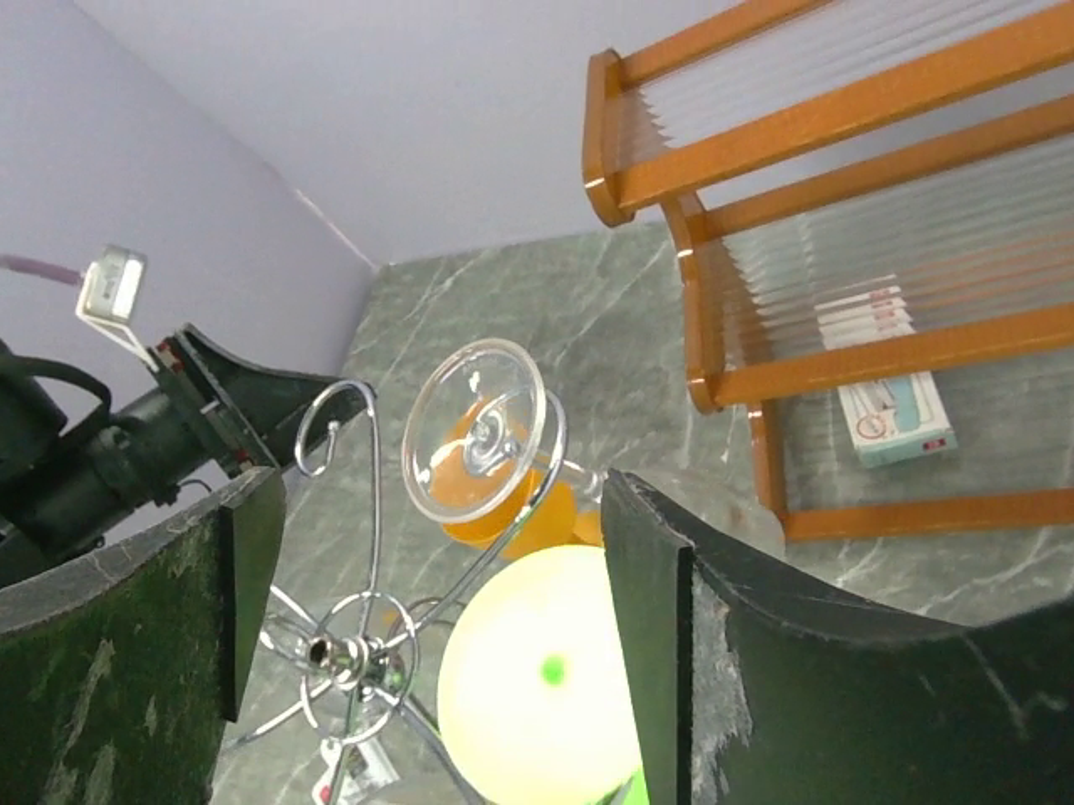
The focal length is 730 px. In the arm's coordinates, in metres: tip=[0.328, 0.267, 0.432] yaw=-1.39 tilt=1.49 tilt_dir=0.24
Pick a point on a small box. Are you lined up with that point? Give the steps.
Small box: at (893, 411)
Going straight down, the gripper lands at: (856, 756)
Error right in the image: about 0.083 m
Error up in the image: about 0.188 m
Image right, in the arm's axes = (cos(yaw), sin(yaw)) = (cos(-1.39), sin(-1.39)) = (0.180, -0.984)
Image up, in the arm's axes = (-sin(yaw), cos(yaw)) = (0.984, 0.180)
Move = error right * image right + error up * image up = 0.083 * (0.180, -0.984) + 0.188 * (0.984, 0.180) = (0.200, -0.048) m
Target = tip + move = (0.328, 0.267) + (0.200, -0.048) = (0.528, 0.219) m
Length of the move = sqrt(0.200^2 + (-0.048)^2) = 0.206 m
Lined up (within 0.02 m)? 0.206 >= 0.02, so no
